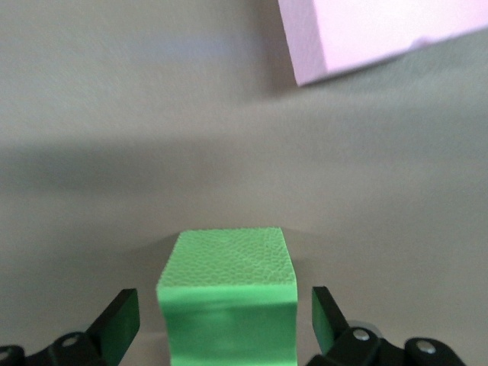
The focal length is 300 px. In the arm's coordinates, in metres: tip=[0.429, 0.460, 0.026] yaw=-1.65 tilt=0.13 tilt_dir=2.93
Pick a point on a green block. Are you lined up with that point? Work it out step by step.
Green block: at (227, 297)
Spot straight below the gripper: (226, 291)
Gap right in the picture ≈ 0.003 m
Gap up in the picture ≈ 0.021 m (measured parallel to the ground, though from here the point appears below the landing spot)
Picture right, in the arm's axes = (cos(yaw), sin(yaw)) = (cos(-1.65), sin(-1.65)) = (-0.079, -0.997)
Picture up, in the arm's axes = (-sin(yaw), cos(yaw)) = (0.997, -0.079)
Move = gap right × picture right + gap up × picture up = 0.003 × (-0.079, -0.997) + 0.021 × (0.997, -0.079) = (0.021, -0.005) m
New position = tip + move = (0.429, 0.460) + (0.021, -0.005) = (0.450, 0.455) m
Length of the move = √(0.021² + (-0.005)²) = 0.022 m
Lined up (within 0.02 m)? 0.022 ≥ 0.02, so no
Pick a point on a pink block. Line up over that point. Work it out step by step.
Pink block: at (336, 37)
Spot straight below the gripper: (226, 291)
Gap right in the picture ≈ 0.043 m
Gap up in the picture ≈ 0.122 m
Picture right, in the arm's axes = (cos(yaw), sin(yaw)) = (cos(-1.65), sin(-1.65)) = (-0.079, -0.997)
Picture up, in the arm's axes = (-sin(yaw), cos(yaw)) = (0.997, -0.079)
Move = gap right × picture right + gap up × picture up = 0.043 × (-0.079, -0.997) + 0.122 × (0.997, -0.079) = (0.118, -0.053) m
New position = tip + move = (0.429, 0.460) + (0.118, -0.053) = (0.547, 0.407) m
Length of the move = √(0.118² + (-0.053)²) = 0.129 m
Lined up before the move (within 0.02 m)? 0.129 ≥ 0.02, so no
